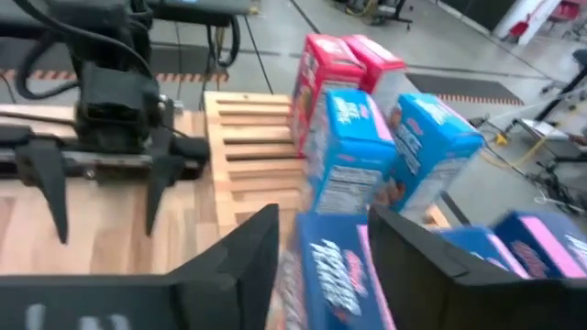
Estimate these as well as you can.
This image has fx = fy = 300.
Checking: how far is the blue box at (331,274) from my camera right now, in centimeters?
12.6 cm
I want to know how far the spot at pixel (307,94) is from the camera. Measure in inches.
12.5 in
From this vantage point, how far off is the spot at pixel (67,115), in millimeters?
542 mm
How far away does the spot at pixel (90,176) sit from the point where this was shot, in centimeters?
44.2 cm
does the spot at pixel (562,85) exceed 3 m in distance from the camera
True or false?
True
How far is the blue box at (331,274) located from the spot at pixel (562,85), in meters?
5.191 m
